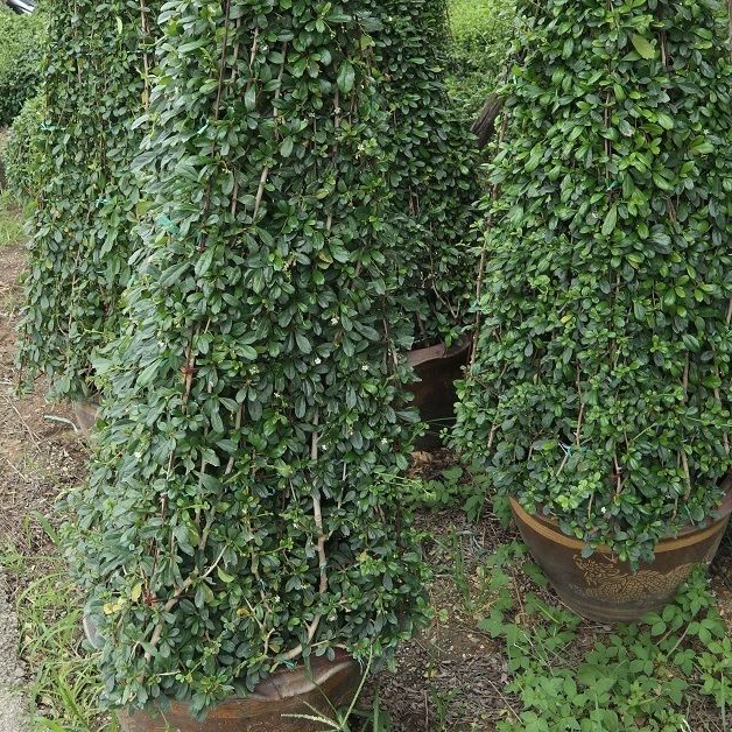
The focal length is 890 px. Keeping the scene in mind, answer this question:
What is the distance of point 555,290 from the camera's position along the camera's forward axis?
2761mm

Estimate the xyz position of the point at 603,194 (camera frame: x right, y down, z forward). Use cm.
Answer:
(68, -50, 260)

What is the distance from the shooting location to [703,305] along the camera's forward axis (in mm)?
2728

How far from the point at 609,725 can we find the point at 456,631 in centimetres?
62

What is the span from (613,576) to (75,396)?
2.18 metres

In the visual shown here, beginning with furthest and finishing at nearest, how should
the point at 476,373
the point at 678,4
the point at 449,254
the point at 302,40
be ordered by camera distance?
the point at 449,254
the point at 476,373
the point at 678,4
the point at 302,40

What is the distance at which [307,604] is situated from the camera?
7.32 feet

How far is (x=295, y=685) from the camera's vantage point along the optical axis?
2.20 meters

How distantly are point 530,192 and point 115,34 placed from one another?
1.63m

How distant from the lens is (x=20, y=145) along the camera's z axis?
562cm

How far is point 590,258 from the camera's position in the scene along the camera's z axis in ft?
8.66

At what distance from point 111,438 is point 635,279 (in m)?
1.56

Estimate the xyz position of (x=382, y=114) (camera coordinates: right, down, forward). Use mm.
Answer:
(40, -600, 2160)

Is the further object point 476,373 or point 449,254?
point 449,254

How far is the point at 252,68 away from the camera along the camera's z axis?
1.97m

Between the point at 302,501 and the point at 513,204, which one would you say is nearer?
the point at 302,501

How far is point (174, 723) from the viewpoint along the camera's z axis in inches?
86.2

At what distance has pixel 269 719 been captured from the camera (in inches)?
86.8

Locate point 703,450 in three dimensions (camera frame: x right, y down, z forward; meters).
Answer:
(1.05, 0.26, 2.77)

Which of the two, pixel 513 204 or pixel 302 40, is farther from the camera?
pixel 513 204

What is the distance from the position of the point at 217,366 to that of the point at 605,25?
1.46 meters

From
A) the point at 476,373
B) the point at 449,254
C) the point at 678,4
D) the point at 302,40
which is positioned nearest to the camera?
the point at 302,40

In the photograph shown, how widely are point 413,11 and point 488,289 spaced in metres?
1.45
